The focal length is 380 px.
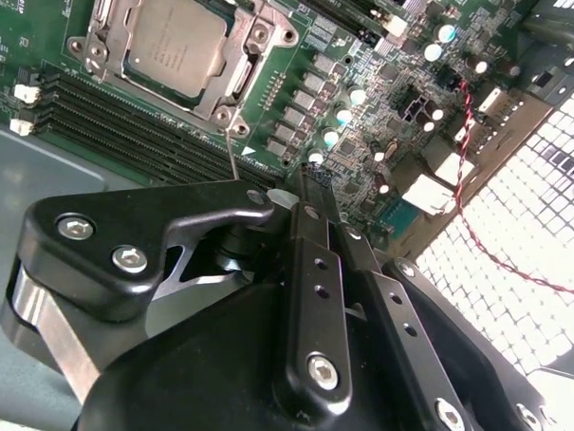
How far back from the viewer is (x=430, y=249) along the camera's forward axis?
0.205 meters

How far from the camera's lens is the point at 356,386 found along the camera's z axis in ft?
0.237

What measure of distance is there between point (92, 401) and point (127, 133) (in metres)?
0.187

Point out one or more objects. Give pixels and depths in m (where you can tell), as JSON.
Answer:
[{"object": "small round capacitors", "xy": [343, 118], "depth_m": 0.199}, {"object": "green board", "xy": [378, 80], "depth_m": 0.195}, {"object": "thin wire lever", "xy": [230, 150]}, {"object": "cover", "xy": [105, 44], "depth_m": 0.183}]

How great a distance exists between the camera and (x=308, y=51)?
0.618 feet

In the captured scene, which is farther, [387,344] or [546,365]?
[546,365]

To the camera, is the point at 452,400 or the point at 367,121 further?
the point at 367,121

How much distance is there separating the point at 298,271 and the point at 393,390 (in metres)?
0.031

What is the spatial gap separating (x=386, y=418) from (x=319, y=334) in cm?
1.9

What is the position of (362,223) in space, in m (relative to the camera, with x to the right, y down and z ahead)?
(0.049, 0.005, 0.245)

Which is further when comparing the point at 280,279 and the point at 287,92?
the point at 287,92

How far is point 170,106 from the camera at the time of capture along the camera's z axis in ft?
0.667

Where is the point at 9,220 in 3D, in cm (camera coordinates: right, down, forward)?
(-12.9, 0.2, 17.1)

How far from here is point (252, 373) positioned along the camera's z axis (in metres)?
0.066

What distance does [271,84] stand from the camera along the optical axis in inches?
7.79

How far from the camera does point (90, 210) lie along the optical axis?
7.7 cm

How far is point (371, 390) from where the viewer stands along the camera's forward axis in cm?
7.3

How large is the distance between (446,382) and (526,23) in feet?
0.600
